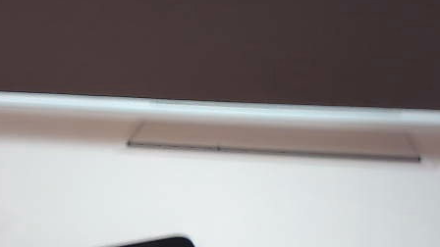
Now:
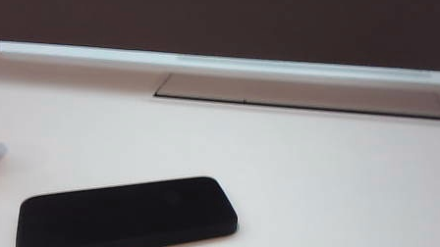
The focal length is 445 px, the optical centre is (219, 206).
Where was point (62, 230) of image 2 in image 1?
out of view
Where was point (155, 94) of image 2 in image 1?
[128, 144]
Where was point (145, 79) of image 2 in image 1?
[117, 128]
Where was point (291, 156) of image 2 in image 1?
[267, 207]
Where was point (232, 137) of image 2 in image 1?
[207, 188]
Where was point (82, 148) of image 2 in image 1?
[52, 207]
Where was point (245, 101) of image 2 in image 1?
[219, 148]
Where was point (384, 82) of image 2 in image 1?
[356, 123]
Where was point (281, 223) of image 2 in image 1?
out of view
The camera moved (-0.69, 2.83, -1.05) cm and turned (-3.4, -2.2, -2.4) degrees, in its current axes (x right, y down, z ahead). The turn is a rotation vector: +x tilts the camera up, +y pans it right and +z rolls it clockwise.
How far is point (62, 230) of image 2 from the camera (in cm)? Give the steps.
Match in image 1: out of view, so can't triangulate
Depth ≈ 33.3 cm
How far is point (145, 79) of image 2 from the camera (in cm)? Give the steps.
Match in image 1: (117, 128)
Lens distortion: small
Corrected for the turn = (117, 128) rotated by (3.4, 2.2, 2.4) degrees = (138, 97)
Shift in y = 97 − 79 = 18 px
Pixels from centre = 97 − 206 = -109 px
Depth = (focal length × move down − pixels from centre × move ahead) ÷ shift = (445 × 2.83 − (-109) × (-1.05)) ÷ 18 = (1259.35 − 114.45) ÷ 18 = 1144.9 ÷ 18 = 63.6 cm
